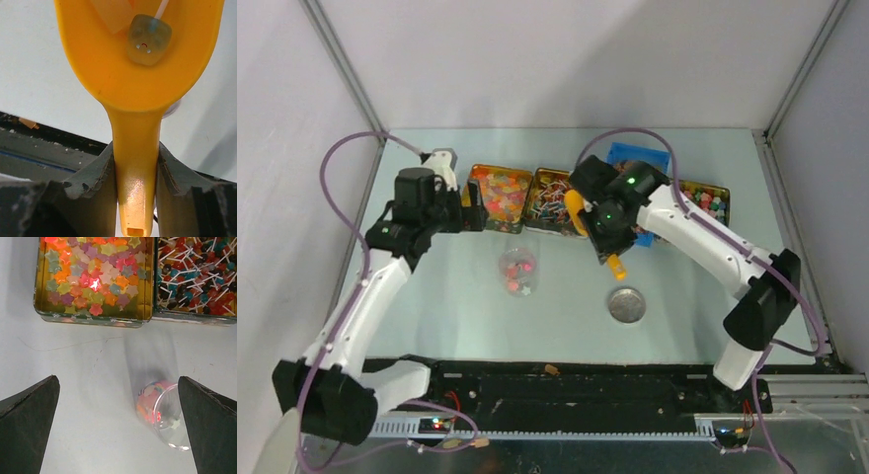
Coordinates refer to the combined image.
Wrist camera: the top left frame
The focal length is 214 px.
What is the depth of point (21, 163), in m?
0.40
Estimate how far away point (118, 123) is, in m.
0.10
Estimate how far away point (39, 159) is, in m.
0.40
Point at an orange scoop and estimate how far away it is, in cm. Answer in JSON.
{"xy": [138, 74], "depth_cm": 9.7}
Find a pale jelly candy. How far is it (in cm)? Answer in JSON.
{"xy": [149, 39], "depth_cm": 8.8}
